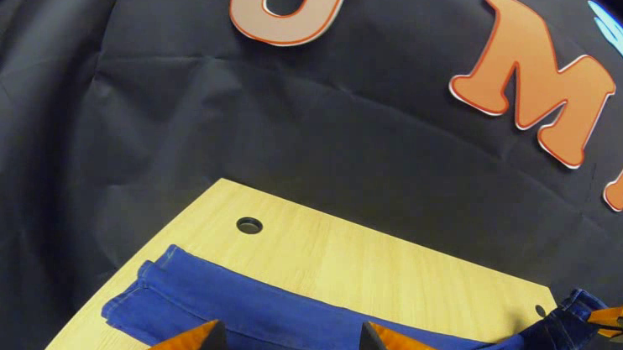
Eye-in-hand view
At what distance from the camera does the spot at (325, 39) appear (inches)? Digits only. 16.7
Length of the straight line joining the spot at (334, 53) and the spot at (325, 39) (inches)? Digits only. 1.4
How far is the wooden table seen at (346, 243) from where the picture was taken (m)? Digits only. 0.582
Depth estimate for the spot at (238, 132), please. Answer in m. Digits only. 0.612
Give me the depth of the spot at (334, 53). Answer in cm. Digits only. 43.8
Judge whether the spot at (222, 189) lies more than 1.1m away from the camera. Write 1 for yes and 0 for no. 0
